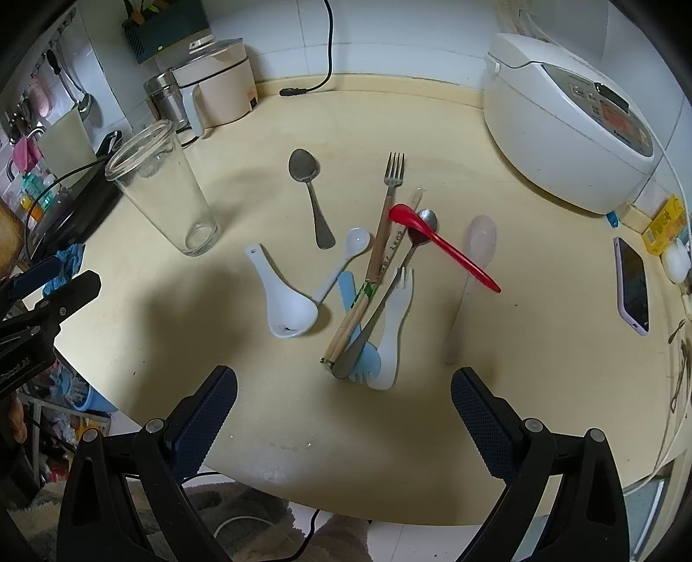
Tell which is farther away: the red spoon at x=441, y=244 or the metal spoon at x=310, y=190. Answer: the metal spoon
Tell which is farther away: the spot at pixel x=512, y=312 or the spot at pixel x=358, y=511. Answer: the spot at pixel x=512, y=312
Tell which is farther away: the translucent spoon at x=472, y=276 or the fork at x=392, y=181. Answer: the fork
Tell which is farther away: the white ceramic soup spoon at x=283, y=298 or the spot at pixel x=193, y=160. Answer: the spot at pixel x=193, y=160
Tell which is farther away: the spot at pixel x=412, y=112 or the spot at pixel x=344, y=167. Answer: the spot at pixel x=412, y=112
